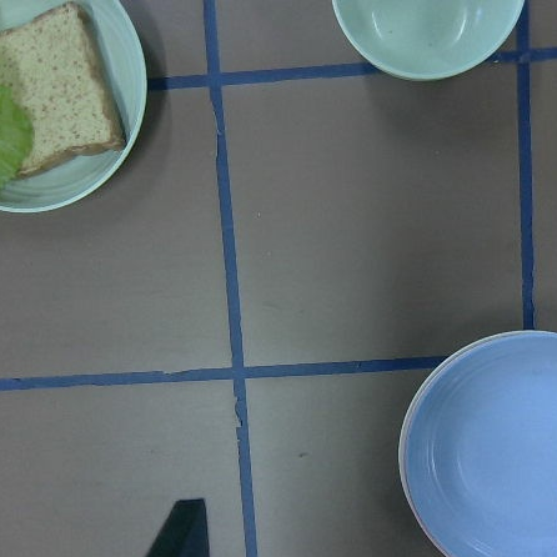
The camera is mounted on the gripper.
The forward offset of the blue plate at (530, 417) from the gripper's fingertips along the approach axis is 0.31 m.
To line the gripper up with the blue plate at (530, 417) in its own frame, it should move 0.14 m right and 0.07 m down.
